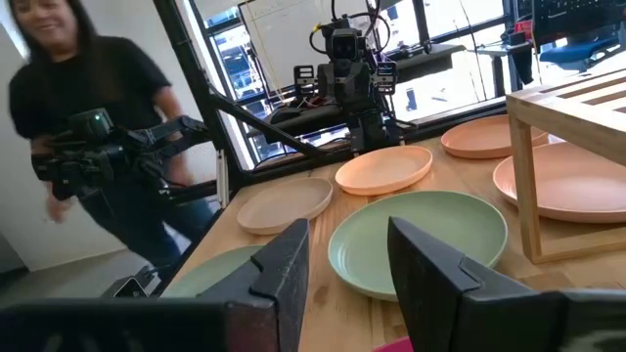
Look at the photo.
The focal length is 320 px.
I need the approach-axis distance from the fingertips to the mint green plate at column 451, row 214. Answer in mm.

266 mm

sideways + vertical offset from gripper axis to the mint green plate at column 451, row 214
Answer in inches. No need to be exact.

right 6 in, down 5 in

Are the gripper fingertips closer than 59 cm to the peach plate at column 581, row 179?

yes

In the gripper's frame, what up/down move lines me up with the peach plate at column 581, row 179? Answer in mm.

down 91 mm

